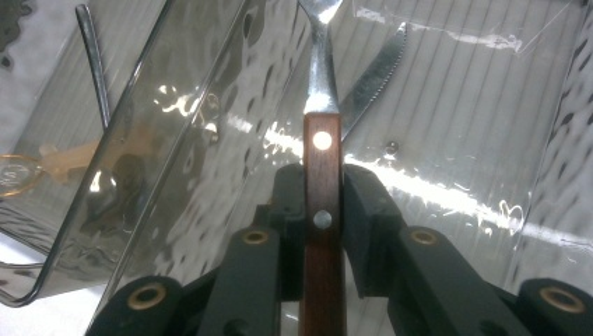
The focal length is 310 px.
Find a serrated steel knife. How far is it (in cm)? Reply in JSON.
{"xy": [374, 73], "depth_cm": 18.8}
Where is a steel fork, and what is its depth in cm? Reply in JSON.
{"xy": [322, 203], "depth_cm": 8.6}
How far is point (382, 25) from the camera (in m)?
0.19
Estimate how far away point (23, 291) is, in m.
0.12
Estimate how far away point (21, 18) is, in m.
0.21
